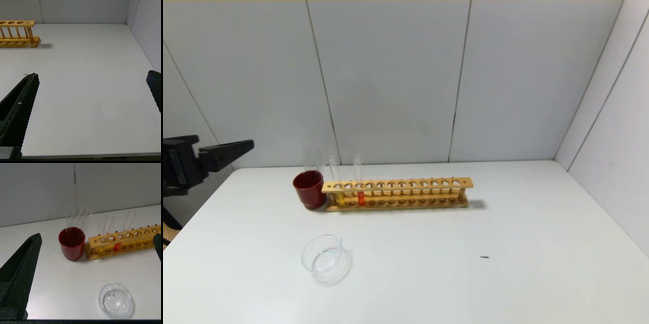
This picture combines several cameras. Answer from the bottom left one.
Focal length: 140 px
Of the dish located at x=116, y=302 and the red tube located at x=117, y=246, the more remote from the camera is the red tube.
From the viewpoint of this photo, pixel x=9, y=264 is 0.087 meters away.
Between pixel x=160, y=216 and pixel x=96, y=275, the greater distance from the camera belongs to pixel x=160, y=216.
distance from the red tube located at x=117, y=246 to the dish located at x=116, y=302 is roughly 0.180 meters
Pixel x=110, y=242 lies at roughly 0.439 meters from the camera.
The estimated depth of pixel x=159, y=314 from the camera is 0.397 meters.
Pixel x=63, y=288 sits 0.455 meters from the camera.
In camera coordinates, pixel x=21, y=185 has a depth of 0.477 meters.
